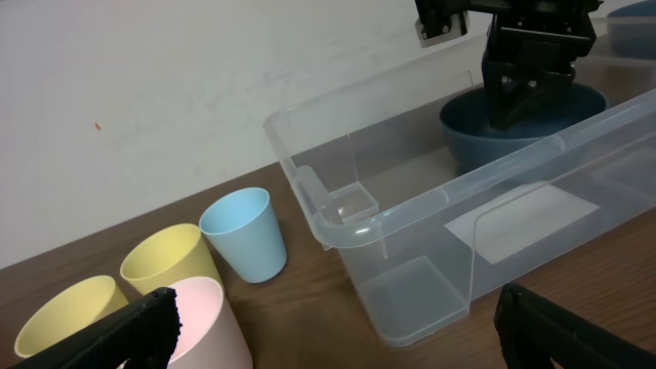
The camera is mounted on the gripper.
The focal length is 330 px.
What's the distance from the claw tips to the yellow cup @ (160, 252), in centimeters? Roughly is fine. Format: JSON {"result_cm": 31}
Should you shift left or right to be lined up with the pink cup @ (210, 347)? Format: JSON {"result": "left"}
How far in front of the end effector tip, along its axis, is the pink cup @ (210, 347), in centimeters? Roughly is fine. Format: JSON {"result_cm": 8}
